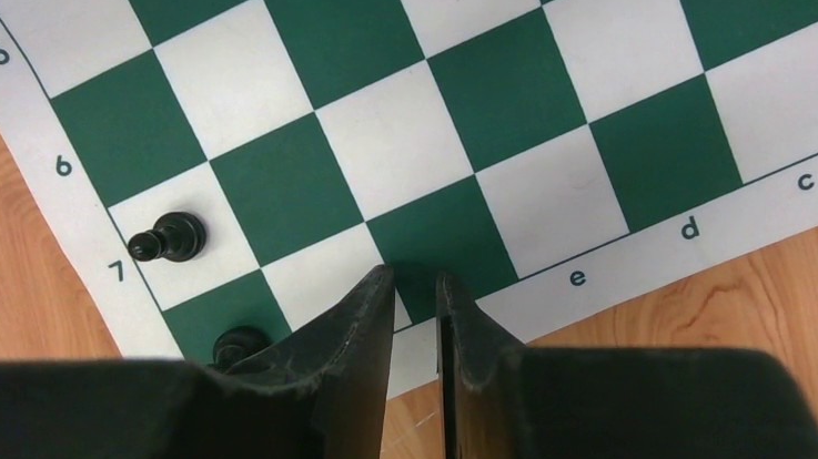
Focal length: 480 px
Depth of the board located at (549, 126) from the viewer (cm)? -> Around 14.2 cm.
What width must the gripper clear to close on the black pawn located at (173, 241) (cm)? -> Around 1.4 cm across.
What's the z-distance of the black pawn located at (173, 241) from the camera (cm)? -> It's 14.3 cm away.
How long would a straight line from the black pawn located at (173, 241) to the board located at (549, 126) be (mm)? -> Close to 118 mm.
